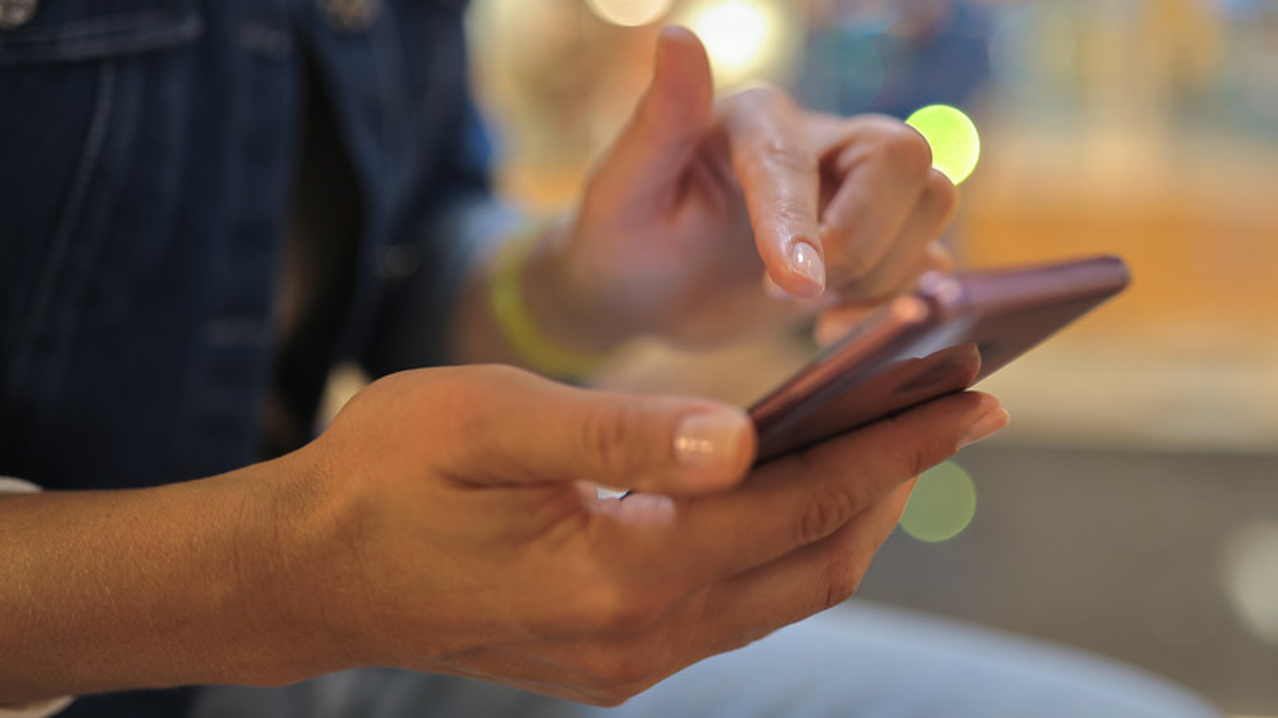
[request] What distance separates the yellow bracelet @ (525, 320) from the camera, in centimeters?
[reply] 59.5
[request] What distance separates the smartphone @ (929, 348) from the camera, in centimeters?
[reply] 32.9
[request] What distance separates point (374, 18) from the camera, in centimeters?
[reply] 59.8
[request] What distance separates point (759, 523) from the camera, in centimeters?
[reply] 33.6
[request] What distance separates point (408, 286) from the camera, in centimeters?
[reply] 66.0
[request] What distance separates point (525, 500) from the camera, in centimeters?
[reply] 33.5
